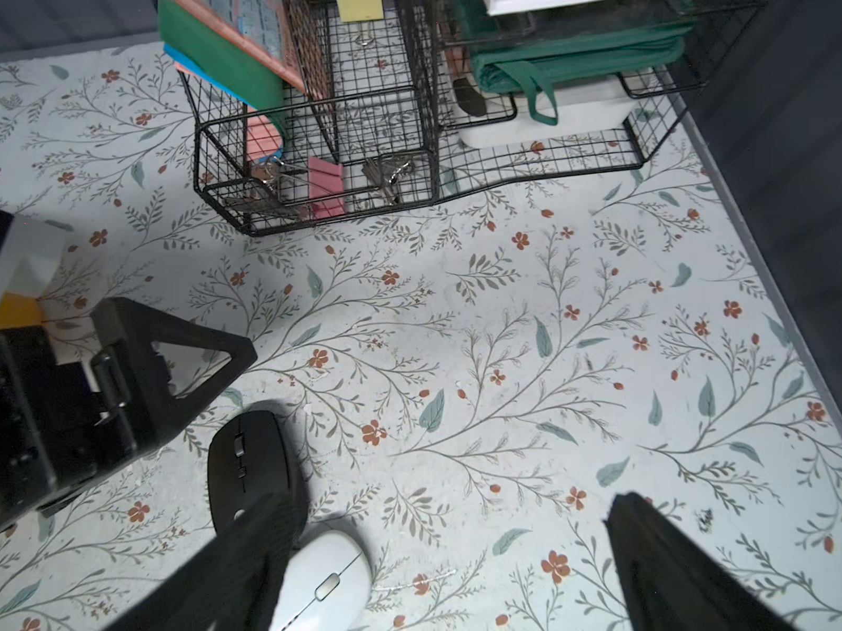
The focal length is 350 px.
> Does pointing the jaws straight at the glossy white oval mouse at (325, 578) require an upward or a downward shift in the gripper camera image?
To face the glossy white oval mouse at (325, 578) head-on, the arm should shift in its camera frame down.
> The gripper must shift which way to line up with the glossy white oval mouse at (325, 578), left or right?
The side of the gripper that the glossy white oval mouse at (325, 578) is on is the left.
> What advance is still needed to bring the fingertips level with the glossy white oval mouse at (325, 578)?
Along the tool axis, the glossy white oval mouse at (325, 578) sits beyond the tool tip by 2.9 inches.
